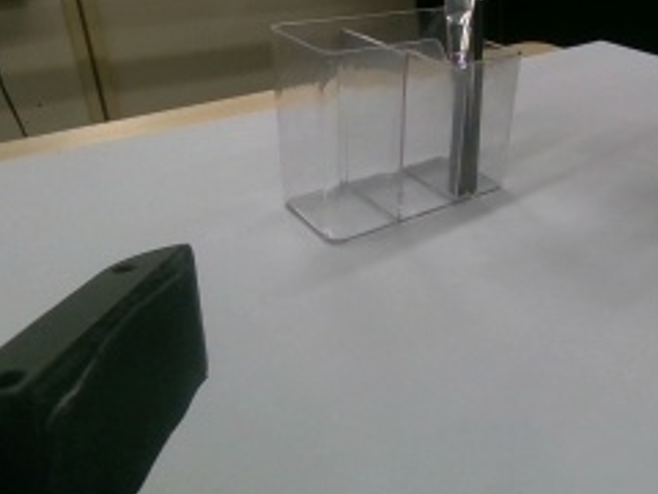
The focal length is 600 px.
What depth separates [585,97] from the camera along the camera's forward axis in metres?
0.504

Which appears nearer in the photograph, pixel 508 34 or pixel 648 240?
pixel 648 240

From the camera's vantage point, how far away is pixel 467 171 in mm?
338

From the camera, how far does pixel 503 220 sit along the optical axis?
0.330 meters

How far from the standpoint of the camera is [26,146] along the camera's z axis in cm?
49.1

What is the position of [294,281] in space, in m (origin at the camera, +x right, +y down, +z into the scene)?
(-0.015, 0.016, 0.290)

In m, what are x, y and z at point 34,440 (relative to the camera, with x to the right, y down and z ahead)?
(-0.028, 0.018, 0.062)

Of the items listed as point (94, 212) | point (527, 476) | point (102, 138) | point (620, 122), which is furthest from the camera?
point (102, 138)

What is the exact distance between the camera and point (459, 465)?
198mm

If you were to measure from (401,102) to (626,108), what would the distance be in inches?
11.70

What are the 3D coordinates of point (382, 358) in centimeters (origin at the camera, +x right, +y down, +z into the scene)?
(2.2, 4.5, 24.3)

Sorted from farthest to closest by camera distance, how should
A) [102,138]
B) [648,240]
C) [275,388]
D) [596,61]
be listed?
[596,61]
[102,138]
[648,240]
[275,388]

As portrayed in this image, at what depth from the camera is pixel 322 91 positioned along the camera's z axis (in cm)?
27.5

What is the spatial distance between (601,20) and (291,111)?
1039 millimetres

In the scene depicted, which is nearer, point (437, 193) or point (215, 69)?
point (437, 193)

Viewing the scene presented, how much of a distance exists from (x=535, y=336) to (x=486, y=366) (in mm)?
30

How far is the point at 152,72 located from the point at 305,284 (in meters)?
1.392

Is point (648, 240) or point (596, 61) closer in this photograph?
point (648, 240)

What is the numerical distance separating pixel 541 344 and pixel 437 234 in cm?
9.6

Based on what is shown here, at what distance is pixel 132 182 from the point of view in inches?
15.05

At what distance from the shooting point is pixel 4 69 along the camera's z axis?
1.361 m

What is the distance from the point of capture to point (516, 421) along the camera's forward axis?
21.1 cm

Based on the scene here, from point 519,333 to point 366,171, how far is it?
4.35 inches
